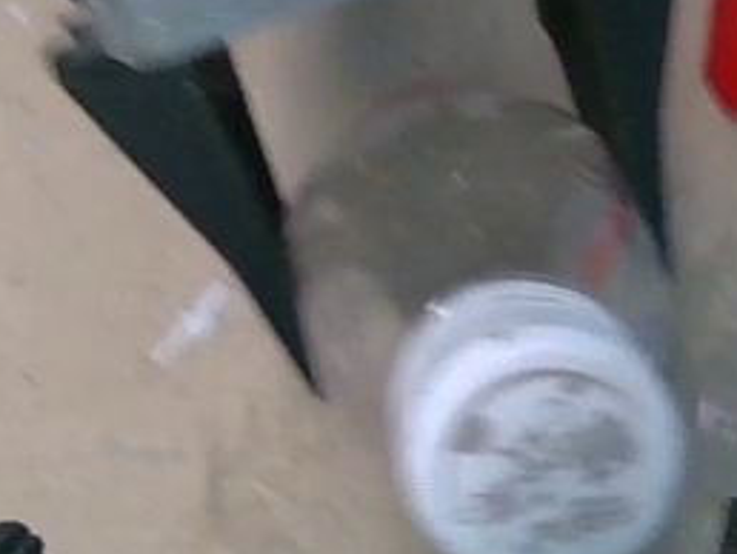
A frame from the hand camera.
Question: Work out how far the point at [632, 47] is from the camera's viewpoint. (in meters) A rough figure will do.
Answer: About 0.18 meters

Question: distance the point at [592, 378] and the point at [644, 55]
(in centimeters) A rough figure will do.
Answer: About 8 centimeters

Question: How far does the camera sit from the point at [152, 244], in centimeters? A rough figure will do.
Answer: About 35 centimeters

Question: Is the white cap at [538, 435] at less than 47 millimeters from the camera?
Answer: No

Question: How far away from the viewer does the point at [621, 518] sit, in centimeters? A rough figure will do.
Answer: About 12 centimeters

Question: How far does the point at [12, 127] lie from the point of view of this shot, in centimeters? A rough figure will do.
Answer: About 34 centimeters

